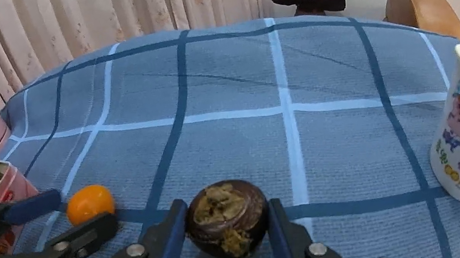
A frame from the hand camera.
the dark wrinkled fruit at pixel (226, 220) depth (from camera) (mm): 101
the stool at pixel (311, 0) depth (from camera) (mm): 1445
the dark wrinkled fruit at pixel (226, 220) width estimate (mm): 39
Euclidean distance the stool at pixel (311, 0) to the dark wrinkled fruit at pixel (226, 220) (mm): 1893
